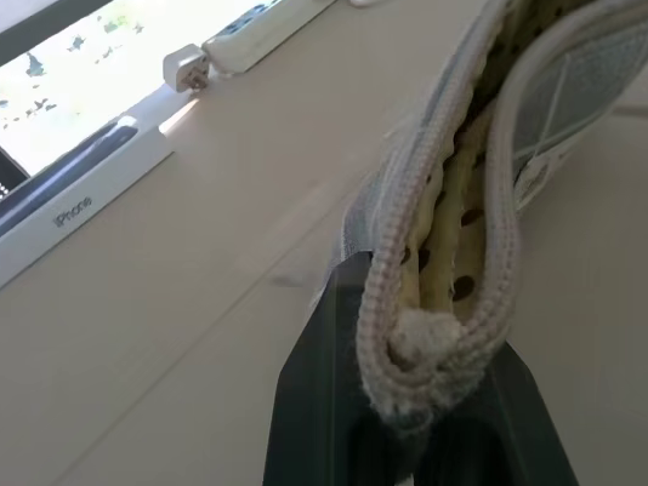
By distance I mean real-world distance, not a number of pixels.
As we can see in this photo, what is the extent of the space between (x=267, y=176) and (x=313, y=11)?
0.273 m

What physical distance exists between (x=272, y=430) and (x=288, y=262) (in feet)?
0.573

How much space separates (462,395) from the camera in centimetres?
6.0

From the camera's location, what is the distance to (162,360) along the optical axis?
0.733ft

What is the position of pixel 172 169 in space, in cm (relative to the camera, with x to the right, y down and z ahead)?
(-11.8, -5.8, 38.0)

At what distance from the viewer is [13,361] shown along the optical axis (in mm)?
275

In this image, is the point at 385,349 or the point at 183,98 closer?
the point at 385,349

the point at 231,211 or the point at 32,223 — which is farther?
the point at 32,223

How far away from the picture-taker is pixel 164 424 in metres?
0.196

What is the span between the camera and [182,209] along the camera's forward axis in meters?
0.323

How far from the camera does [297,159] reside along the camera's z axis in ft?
0.987

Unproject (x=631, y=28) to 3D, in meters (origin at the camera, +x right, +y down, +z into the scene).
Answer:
(0.061, -0.043, 0.092)

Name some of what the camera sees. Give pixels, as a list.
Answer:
- pouch [487, 144]

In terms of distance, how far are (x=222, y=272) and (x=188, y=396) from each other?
0.070m

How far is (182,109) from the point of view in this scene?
1.527 feet

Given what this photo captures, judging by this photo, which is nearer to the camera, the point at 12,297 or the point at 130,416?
the point at 130,416

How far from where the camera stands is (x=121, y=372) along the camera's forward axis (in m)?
0.229

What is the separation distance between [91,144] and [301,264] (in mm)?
278
